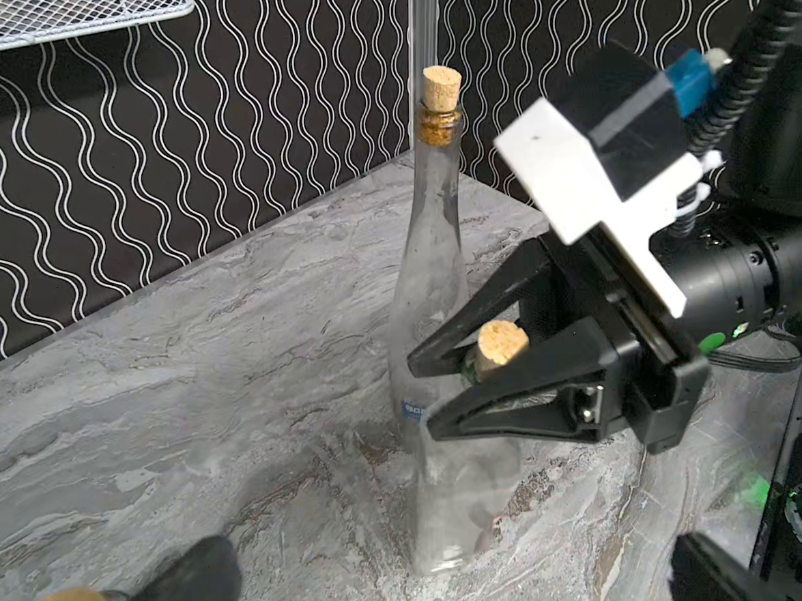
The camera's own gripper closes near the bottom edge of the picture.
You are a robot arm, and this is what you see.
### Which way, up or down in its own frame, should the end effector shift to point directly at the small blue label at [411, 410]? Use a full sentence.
In the tool frame, pointing straight at the small blue label at [411, 410] requires the gripper to move down.

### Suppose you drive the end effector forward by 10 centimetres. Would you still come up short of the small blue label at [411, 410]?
Yes.

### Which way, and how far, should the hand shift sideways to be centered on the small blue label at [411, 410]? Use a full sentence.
Seen from the wrist camera, the small blue label at [411, 410] is offset from the fingertips by 4.2 centimetres left.

